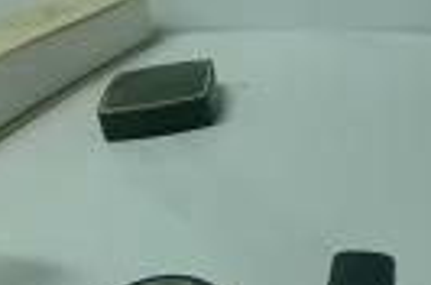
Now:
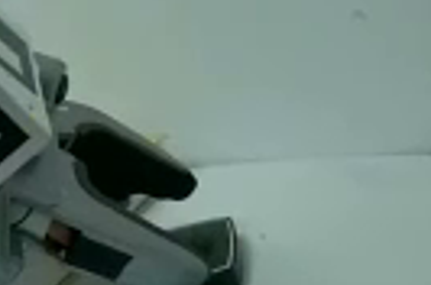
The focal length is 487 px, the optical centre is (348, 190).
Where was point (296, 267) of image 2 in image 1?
[283, 113]
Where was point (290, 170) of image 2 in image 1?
[286, 39]
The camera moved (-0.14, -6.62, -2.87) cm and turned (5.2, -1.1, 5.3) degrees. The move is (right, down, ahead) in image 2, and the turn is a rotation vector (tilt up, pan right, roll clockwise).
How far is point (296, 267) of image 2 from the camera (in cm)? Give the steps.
Match in image 1: (283, 113)
Lens distortion: small
Corrected for the turn = (283, 113) rotated by (-5.2, 1.1, -5.3) degrees = (288, 164)
Shift in y = 164 - 267 = -103 px
Pixels from centre = 164 - 190 = -26 px
Depth = (focal length × move down - pixels from centre × move ahead) / shift = (487 × (-6.62) - (-26) × (-2.87)) / (-103) = (-3223.94 - 74.62) / (-103) = -3298.56 / (-103) = 32.0 cm
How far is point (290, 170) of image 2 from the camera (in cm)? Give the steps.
Match in image 1: (286, 39)
Lens distortion: too large to triangulate
Depth by eye ≈ 43.4 cm
